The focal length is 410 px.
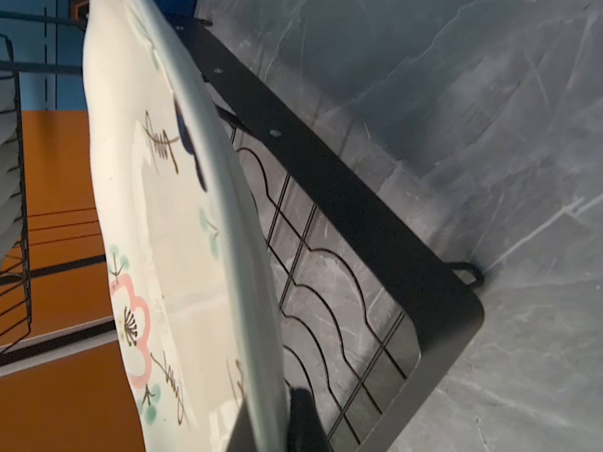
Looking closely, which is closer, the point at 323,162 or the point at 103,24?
the point at 103,24

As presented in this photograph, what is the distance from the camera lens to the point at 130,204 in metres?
0.185

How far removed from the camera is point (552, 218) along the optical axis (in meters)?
0.195

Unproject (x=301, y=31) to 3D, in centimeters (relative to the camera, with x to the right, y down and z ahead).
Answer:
(-0.1, -14.4, 30.6)

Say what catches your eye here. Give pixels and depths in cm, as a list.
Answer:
- white printed plate [174,236]: 15.3 cm

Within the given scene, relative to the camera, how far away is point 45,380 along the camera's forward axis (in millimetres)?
883

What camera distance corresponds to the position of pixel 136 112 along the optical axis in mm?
149

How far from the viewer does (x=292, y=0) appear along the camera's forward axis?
30.9 cm

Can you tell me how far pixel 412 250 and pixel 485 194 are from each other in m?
0.048

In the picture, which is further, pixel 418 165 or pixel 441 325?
pixel 418 165

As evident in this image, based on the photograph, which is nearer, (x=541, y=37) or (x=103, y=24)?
(x=103, y=24)

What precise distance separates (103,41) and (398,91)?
0.171 metres

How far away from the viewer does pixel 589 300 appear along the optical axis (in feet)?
0.625

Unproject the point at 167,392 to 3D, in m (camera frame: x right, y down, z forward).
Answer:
(-0.060, 0.067, 0.183)

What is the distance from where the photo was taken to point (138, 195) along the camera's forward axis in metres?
0.176

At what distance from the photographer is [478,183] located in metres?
0.219

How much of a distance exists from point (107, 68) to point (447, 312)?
0.173 m

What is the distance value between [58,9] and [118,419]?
78.7 centimetres
